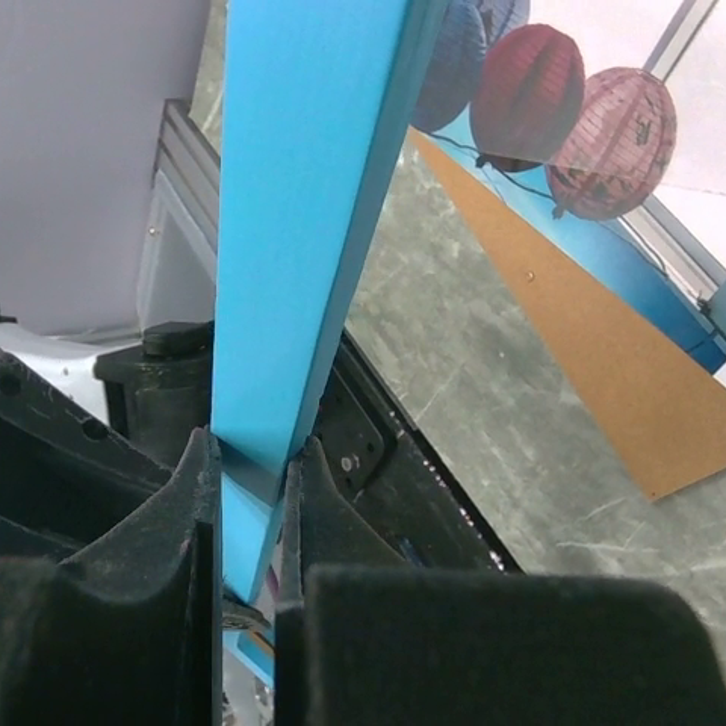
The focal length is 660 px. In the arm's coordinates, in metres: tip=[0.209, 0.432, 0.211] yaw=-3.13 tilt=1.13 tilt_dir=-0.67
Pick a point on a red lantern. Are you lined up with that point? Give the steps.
Red lantern: at (611, 162)
Going straight down, the gripper lands at: (712, 340)
Error right in the image ≈ -0.049 m
Error up in the image ≈ 0.065 m
Image right, in the arm's axes = (cos(yaw), sin(yaw)) = (cos(-3.13), sin(-3.13)) = (-1.000, -0.012)
Image up, in the arm's axes = (-sin(yaw), cos(yaw)) = (0.012, -1.000)
Move = error right · image right + error up · image up = -0.049 · (-1.000, -0.012) + 0.065 · (0.012, -1.000) = (0.050, -0.064) m
New position = tip + move = (0.209, 0.432) + (0.050, -0.064) = (0.259, 0.368) m
Length of the move = √(0.050² + (-0.064)²) = 0.081 m
Lined up (within 0.02 m)? 0.081 ≥ 0.02, so no
